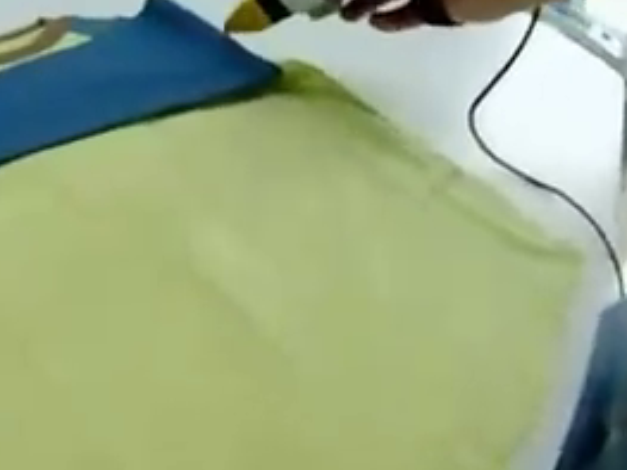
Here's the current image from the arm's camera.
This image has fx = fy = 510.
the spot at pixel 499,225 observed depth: 30.7 cm.
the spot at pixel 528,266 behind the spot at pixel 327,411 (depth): 11.7 cm.
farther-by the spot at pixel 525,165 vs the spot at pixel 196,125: 12.2 cm.
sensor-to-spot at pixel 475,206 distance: 31.3 cm.
